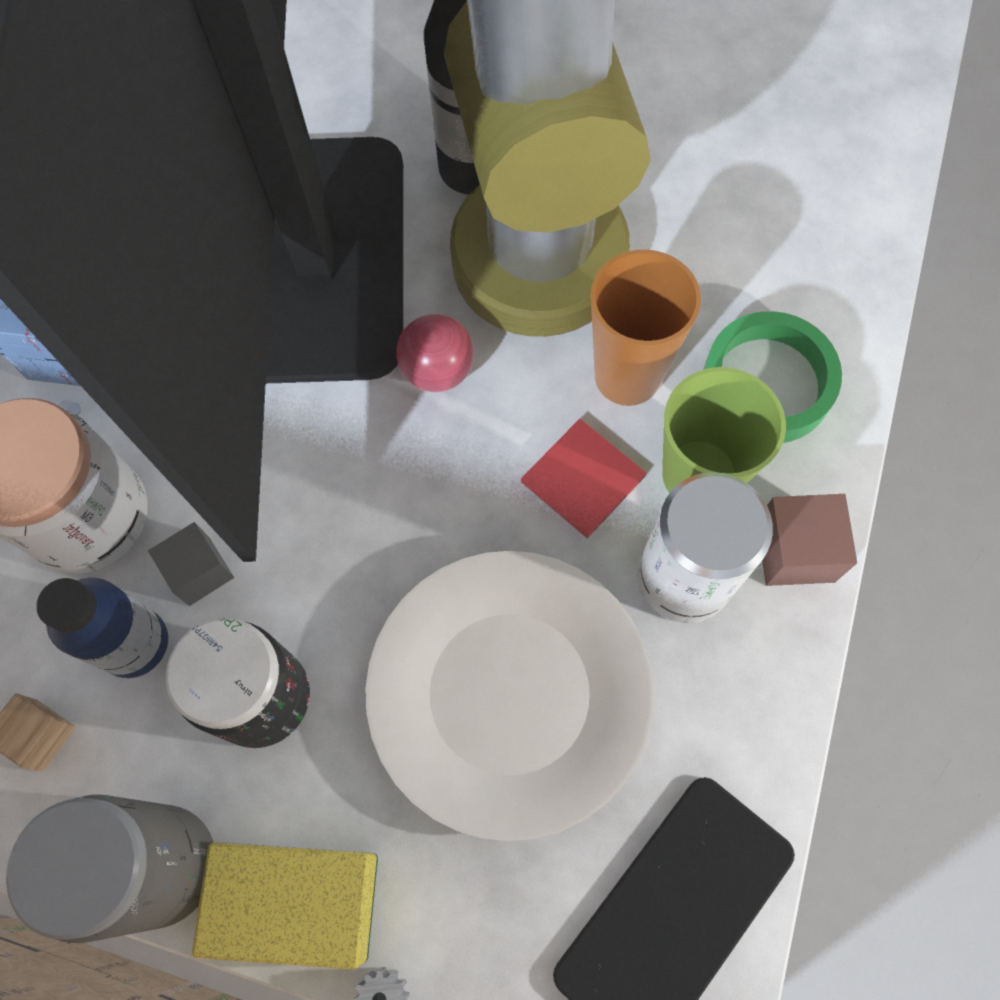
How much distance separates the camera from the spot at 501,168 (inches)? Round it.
23 in

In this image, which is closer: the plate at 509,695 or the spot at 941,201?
The plate at 509,695

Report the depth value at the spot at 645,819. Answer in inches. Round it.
25 in

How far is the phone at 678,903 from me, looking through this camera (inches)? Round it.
24 in

